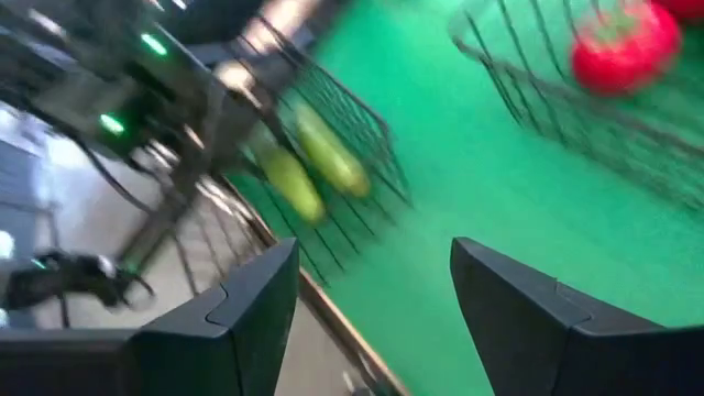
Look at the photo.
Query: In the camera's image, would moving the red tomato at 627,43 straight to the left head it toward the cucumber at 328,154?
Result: yes
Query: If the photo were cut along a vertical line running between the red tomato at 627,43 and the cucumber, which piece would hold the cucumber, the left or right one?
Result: left
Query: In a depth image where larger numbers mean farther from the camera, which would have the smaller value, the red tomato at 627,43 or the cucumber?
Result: the red tomato
